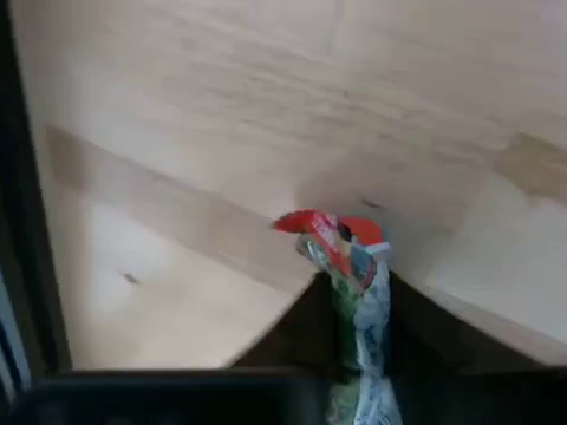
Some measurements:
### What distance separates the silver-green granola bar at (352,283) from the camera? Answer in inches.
3 inches

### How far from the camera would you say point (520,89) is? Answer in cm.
7 centimetres

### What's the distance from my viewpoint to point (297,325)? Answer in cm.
7 centimetres

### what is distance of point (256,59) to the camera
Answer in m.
0.09 metres

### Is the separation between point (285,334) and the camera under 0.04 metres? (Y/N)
N

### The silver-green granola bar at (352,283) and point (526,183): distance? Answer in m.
0.05 metres

